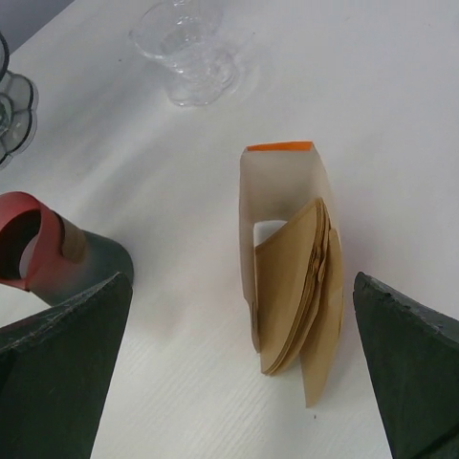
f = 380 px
I need to know whether the brown paper coffee filter at 318,353 is less than 7 centimeters from the hand's fingertips. (Y/N) -> N
Does the package at 293,273 appear on the left or right relative to the tool tip? -> Right
What's the camera's distance to the package at 293,273? -> 30 centimeters
